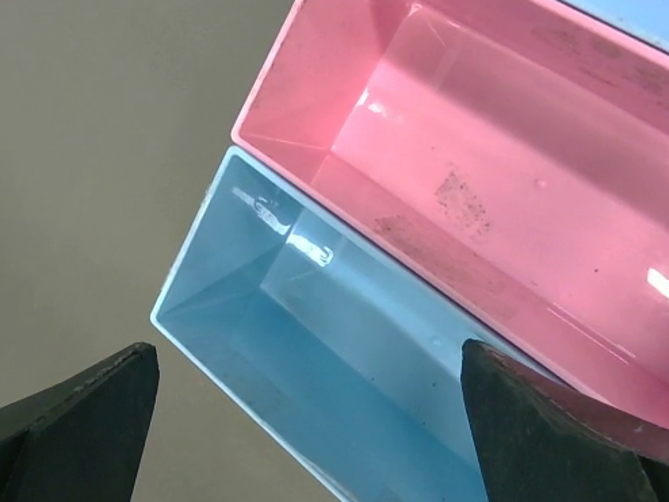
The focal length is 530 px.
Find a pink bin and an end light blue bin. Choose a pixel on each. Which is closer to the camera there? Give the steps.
Pink bin: pixel (535, 157), depth ≈ 19.2 cm
End light blue bin: pixel (318, 333), depth ≈ 24.1 cm
Depths: 19.2 < 24.1
Closer: pink bin
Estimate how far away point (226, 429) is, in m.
0.274
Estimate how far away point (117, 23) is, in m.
0.274
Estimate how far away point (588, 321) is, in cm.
19.1
